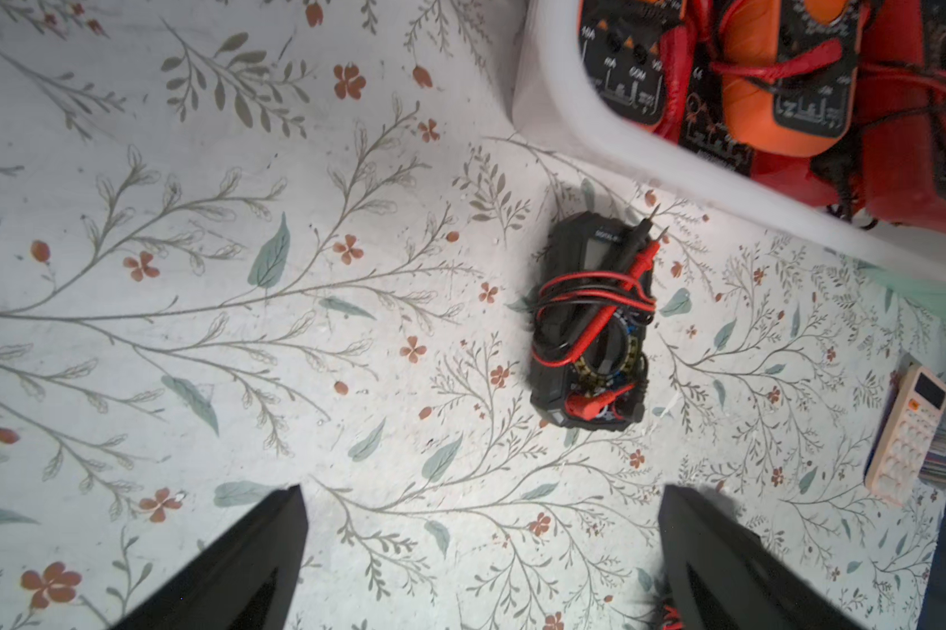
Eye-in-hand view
I want to know how far the black multimeter at (588,237) is from the camera.
about 223 mm

I want to know how far the orange multimeter at (792,18) is from the camera.
about 195 mm

In the wrist camera image, what side-to-side and up-down translation aligns the tool tip with the black multimeter at (588,237)?
right: 66 mm and up: 14 mm

